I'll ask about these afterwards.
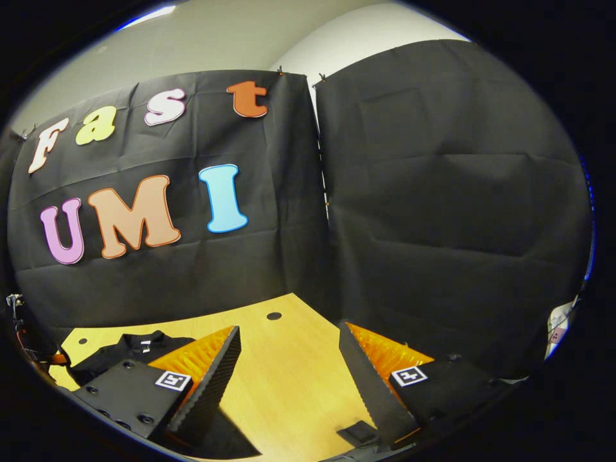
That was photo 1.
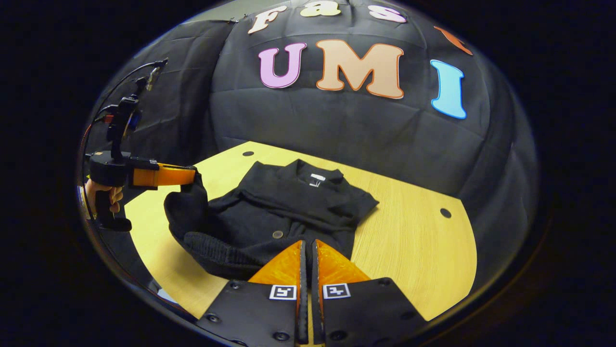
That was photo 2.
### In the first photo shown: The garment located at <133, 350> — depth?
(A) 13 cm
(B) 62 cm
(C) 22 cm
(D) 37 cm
(D) 37 cm

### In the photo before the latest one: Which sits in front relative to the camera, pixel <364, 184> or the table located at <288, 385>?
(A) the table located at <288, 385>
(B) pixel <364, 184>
(A) the table located at <288, 385>

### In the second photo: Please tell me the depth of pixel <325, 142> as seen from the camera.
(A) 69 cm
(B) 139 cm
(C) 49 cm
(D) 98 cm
(A) 69 cm

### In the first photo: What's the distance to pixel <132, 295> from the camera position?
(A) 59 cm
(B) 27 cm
(A) 59 cm

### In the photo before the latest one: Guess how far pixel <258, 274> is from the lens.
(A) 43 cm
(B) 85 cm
(B) 85 cm

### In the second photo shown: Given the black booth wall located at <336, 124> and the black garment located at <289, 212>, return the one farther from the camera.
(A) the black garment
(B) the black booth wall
(B) the black booth wall

